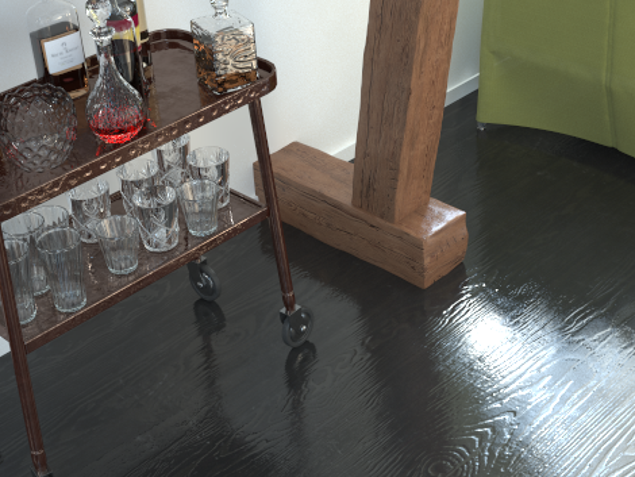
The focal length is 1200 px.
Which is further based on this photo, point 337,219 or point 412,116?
point 337,219

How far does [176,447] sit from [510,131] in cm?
165

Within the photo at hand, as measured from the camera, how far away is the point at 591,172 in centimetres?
351

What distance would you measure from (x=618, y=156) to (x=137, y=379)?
1.63m

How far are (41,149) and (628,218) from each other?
177 centimetres

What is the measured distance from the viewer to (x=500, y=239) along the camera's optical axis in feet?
10.6

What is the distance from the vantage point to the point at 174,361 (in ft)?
9.41

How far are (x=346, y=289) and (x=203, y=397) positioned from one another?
20.6 inches

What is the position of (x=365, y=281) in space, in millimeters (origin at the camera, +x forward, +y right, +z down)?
(3102, 124, 112)

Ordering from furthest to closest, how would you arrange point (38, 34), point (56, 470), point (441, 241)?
point (441, 241), point (56, 470), point (38, 34)

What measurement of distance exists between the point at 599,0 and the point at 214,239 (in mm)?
1383

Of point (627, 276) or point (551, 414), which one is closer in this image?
point (551, 414)

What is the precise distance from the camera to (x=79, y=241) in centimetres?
230

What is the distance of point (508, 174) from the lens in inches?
139

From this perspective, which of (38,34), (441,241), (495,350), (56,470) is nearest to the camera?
(38,34)

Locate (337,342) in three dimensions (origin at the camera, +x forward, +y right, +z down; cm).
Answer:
(289, 5, 25)

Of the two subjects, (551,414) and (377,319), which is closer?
(551,414)

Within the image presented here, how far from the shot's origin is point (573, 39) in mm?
3389

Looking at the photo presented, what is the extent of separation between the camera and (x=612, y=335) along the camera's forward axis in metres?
2.85

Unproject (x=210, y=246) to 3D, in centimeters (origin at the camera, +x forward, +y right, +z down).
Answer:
(256, -23, 2)

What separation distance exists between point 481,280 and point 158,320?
2.72 ft

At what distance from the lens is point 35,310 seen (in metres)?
2.37

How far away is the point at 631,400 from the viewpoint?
266 centimetres
